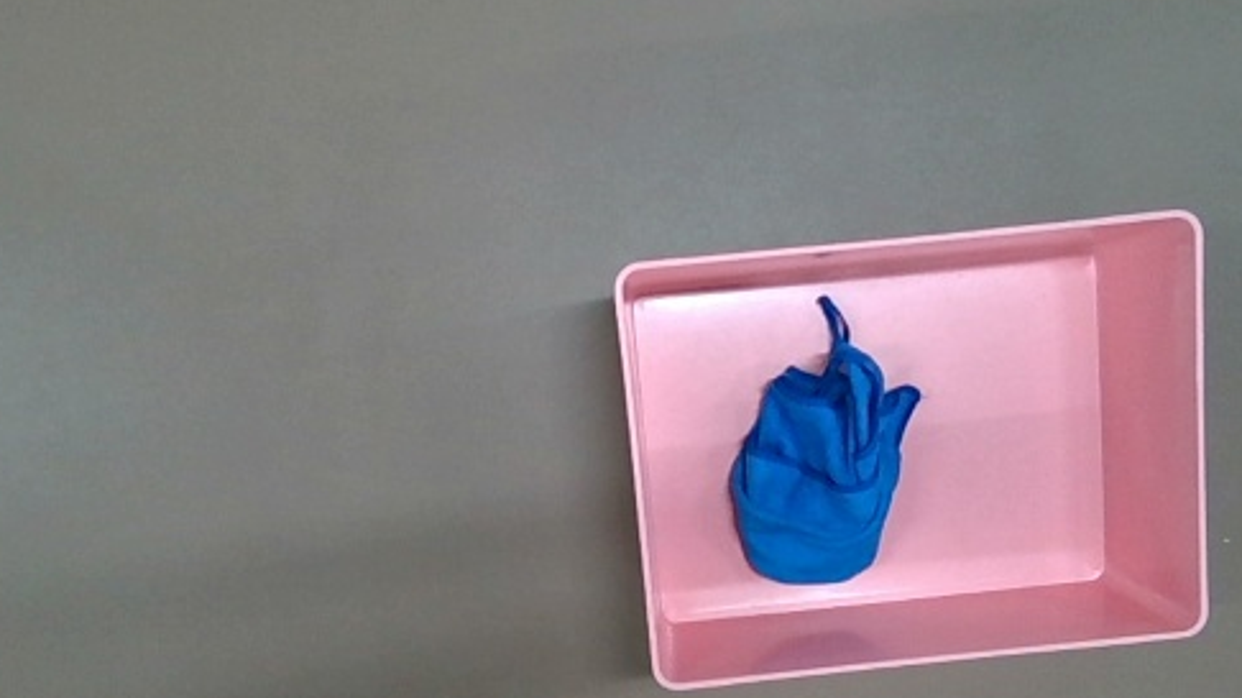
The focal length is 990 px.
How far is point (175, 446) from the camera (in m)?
0.64
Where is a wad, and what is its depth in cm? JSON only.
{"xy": [819, 471], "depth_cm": 62.1}
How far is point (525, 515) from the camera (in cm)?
64.8
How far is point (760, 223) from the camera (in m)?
0.62
